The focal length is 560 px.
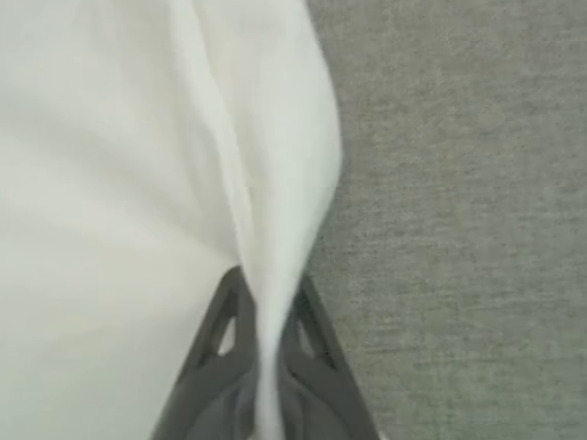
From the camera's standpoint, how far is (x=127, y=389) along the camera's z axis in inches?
4.82

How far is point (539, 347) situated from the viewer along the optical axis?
117mm

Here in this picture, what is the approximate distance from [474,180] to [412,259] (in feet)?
0.07

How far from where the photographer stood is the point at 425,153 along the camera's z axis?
13.1 cm

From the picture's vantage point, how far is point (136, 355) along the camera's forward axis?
0.12 meters

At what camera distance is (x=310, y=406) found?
0.247ft

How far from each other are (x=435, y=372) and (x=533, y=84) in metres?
0.07

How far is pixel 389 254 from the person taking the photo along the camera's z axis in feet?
0.41

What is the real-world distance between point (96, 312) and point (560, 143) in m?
0.11

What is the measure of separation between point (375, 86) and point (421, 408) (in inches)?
2.89

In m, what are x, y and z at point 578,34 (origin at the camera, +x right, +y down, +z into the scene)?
(0.065, -0.042, 0.134)

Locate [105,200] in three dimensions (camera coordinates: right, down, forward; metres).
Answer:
(-0.045, -0.005, 0.132)

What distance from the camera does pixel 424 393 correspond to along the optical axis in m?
0.12

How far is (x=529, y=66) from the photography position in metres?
0.13

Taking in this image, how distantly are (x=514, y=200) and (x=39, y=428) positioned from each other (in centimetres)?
11.8

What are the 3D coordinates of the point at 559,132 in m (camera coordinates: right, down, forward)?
(0.058, -0.019, 0.128)

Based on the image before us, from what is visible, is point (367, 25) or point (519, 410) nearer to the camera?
point (519, 410)

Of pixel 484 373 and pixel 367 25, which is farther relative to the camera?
pixel 367 25

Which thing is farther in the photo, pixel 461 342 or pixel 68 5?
pixel 68 5

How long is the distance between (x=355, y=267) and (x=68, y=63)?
0.09 m

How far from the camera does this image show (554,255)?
0.12 metres
